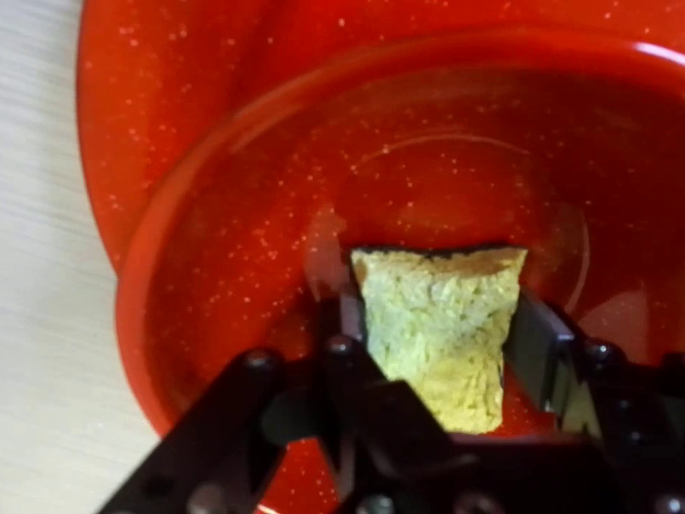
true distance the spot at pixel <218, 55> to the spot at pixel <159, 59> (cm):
1.6
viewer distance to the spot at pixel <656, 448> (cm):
8.7
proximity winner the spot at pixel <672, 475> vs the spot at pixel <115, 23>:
spot at pixel <672, 475>
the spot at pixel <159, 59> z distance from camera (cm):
13.7
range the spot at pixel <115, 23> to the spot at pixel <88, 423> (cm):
18.3
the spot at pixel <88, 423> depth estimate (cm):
24.0
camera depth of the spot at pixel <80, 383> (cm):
22.5
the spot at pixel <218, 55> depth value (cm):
13.7
